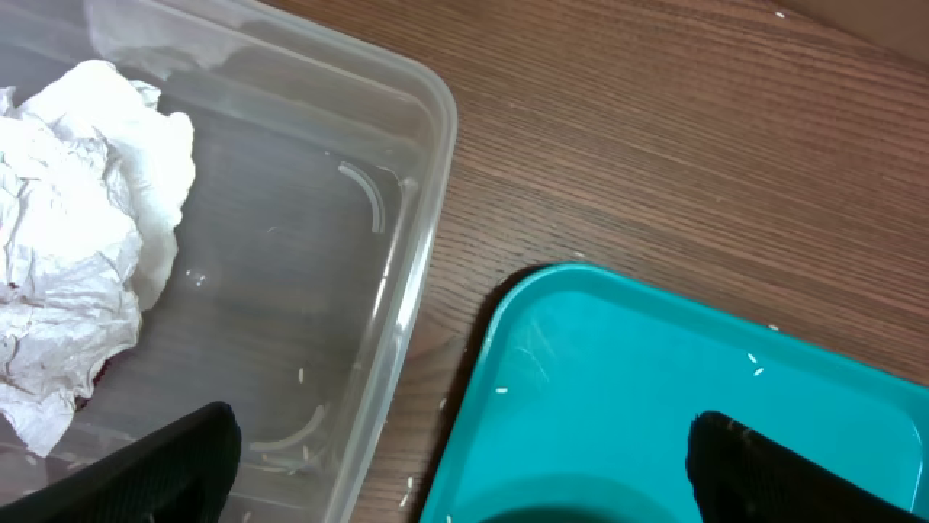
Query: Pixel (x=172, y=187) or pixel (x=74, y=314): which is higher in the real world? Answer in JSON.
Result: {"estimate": "pixel (x=74, y=314)"}
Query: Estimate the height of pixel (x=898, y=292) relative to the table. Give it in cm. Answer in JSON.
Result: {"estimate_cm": 0.0}
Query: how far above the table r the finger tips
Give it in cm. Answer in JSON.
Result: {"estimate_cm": 15.6}
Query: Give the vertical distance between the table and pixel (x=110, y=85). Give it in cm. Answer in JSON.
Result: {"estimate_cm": 3.4}
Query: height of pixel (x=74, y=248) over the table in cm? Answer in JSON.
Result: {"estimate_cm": 5.5}
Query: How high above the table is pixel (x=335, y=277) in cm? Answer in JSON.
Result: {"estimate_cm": 0.0}
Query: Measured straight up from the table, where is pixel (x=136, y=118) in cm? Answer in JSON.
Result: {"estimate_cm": 3.1}
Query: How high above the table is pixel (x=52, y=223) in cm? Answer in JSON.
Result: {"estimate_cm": 5.7}
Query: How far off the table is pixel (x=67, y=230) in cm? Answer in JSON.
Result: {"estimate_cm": 5.6}
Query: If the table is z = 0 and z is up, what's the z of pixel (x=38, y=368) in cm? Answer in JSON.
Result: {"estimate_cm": 5.2}
